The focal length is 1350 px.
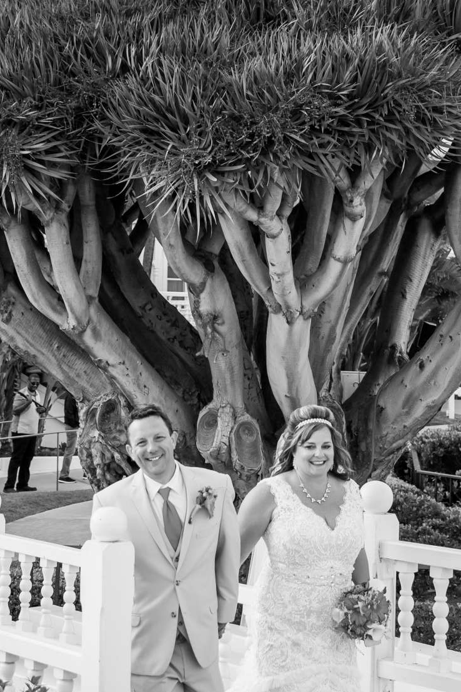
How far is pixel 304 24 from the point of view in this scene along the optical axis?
346 inches

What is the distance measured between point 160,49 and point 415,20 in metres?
1.78

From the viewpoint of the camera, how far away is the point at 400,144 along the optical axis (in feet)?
26.7

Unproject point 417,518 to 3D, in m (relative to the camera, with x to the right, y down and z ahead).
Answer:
(1.74, 1.59, 12.79)

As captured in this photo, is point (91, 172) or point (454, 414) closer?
point (91, 172)

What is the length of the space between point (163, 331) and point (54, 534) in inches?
176

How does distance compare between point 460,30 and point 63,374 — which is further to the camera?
point 63,374

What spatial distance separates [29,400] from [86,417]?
1659 centimetres

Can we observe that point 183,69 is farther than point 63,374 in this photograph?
No

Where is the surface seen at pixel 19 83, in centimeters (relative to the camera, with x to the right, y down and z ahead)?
(-140, -173, 882)

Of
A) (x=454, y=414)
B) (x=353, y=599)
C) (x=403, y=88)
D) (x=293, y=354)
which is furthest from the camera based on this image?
(x=454, y=414)

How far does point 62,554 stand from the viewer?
6465mm

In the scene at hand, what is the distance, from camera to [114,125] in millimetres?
8574

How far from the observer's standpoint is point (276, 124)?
7912 mm

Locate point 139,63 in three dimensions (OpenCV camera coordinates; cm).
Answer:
(-61, -188, 888)

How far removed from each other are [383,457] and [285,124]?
362cm

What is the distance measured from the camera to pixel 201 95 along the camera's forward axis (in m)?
8.12

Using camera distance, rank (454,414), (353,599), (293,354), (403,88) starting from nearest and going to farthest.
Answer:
(353,599)
(403,88)
(293,354)
(454,414)

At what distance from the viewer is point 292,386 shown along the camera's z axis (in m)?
9.80

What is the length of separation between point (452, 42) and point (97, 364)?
3.77 m

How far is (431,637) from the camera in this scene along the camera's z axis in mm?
9732

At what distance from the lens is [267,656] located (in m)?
5.94

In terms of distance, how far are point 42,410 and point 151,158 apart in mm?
18030
